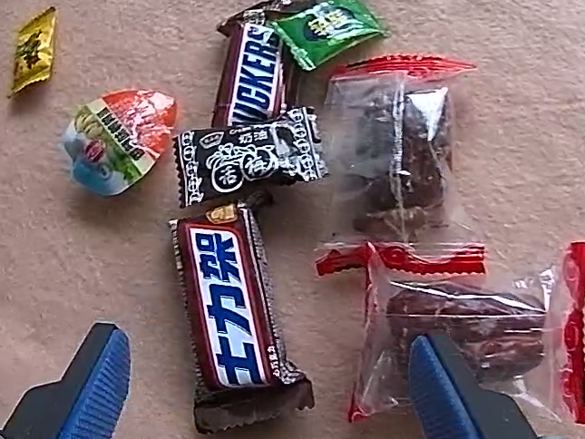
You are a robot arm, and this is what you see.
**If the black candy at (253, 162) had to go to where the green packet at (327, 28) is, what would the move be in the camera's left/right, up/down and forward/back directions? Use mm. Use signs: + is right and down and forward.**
+27, -52, +20

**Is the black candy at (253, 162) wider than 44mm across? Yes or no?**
no

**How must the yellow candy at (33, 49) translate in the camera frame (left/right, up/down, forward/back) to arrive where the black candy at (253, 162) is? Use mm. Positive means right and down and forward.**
+107, +59, -63

